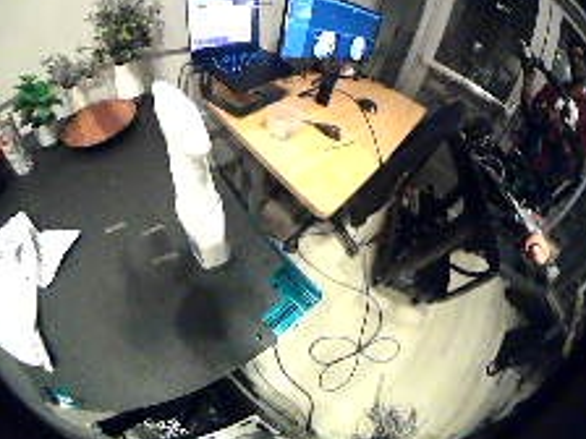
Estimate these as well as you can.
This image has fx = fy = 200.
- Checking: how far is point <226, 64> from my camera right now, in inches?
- I'd estimate 19.5 inches.
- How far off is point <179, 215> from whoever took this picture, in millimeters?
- The depth is 214 millimeters.
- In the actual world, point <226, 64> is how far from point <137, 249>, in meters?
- roughly 0.619 meters
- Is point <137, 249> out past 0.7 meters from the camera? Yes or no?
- No
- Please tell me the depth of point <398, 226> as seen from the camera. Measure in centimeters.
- About 130.1 centimeters from the camera.
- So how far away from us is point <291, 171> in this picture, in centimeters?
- I'd estimate 50.7 centimeters.
